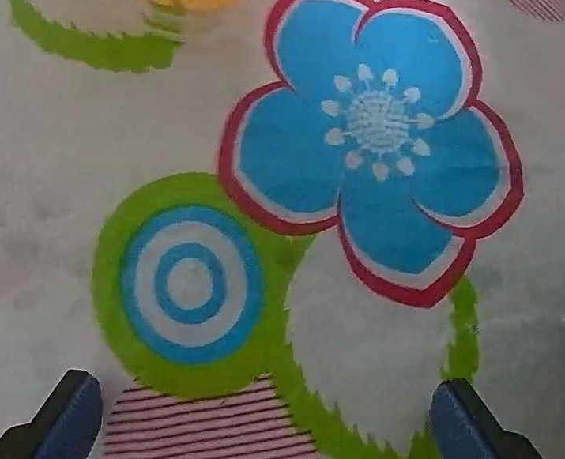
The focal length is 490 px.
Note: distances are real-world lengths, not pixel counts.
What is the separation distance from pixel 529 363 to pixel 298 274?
0.07 m

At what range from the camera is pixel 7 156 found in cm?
12.3

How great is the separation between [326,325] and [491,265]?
0.05 m

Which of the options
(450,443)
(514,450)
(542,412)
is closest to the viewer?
(514,450)

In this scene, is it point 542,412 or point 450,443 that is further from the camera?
point 542,412

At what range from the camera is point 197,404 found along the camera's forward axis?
0.388 feet

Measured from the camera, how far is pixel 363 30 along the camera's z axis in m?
0.14

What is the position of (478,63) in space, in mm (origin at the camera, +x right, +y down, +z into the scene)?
(61, -52, 136)

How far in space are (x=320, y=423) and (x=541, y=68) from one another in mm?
130

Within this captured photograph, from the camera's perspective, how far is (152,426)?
11.6cm

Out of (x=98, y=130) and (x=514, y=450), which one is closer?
(x=514, y=450)

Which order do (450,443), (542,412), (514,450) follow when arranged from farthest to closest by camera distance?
1. (542,412)
2. (450,443)
3. (514,450)

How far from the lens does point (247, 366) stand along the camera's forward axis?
12.1 centimetres

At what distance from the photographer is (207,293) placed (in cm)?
12.2

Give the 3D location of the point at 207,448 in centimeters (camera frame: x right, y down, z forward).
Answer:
(-1.9, 5.7, 11.7)

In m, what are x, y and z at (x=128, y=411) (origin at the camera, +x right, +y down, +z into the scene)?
(-0.040, 0.048, 0.116)

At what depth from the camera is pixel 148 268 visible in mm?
122

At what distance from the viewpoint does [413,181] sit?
130 millimetres

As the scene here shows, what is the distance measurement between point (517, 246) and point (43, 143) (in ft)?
0.46

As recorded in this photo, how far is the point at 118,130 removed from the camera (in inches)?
4.95

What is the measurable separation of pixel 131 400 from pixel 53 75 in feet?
0.31

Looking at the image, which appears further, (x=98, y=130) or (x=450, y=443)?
(x=98, y=130)

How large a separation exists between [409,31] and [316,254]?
0.243ft
